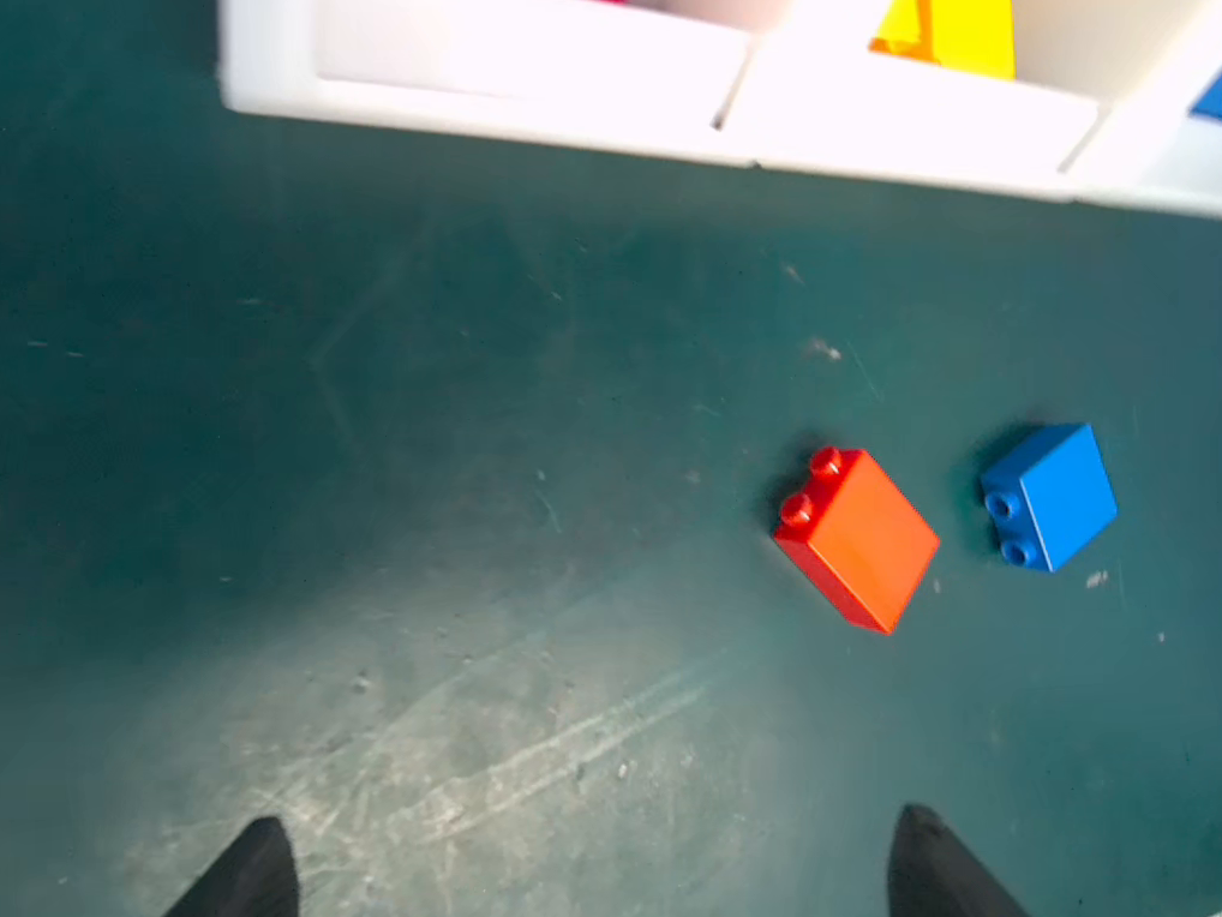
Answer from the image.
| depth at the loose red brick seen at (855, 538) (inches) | 8.7 |
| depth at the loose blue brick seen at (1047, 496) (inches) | 10.0 |
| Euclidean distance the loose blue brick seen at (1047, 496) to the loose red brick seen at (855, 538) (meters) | 0.079 |
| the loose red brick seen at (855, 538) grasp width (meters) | 0.043 |
